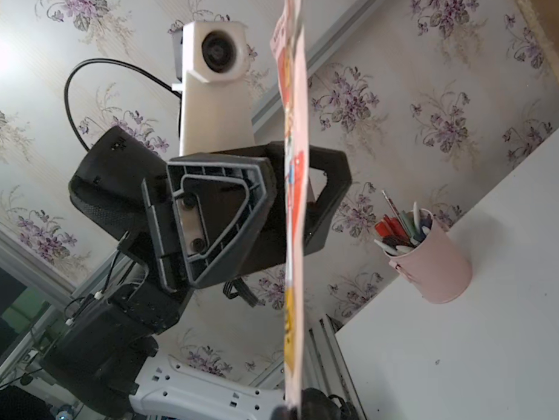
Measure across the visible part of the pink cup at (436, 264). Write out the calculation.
Real size ≈ 8.4 cm
Endpoints: (415, 285), (456, 247)
Size in the image = sqrt((456 - 415)^2 + (285 - 247)^2) = 56 px
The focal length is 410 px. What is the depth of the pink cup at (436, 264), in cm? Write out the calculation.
Distance = focal length * real size / size in the image = 410 * 8.4 / 56 = 61.5 cm
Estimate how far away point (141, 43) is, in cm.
64.4
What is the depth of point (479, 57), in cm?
74.0
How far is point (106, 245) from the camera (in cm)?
72.7
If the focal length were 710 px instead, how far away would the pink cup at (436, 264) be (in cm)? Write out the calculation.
Distance = focal length * real size / size in the image = 710 * 8.4 / 56 = 106.5 cm
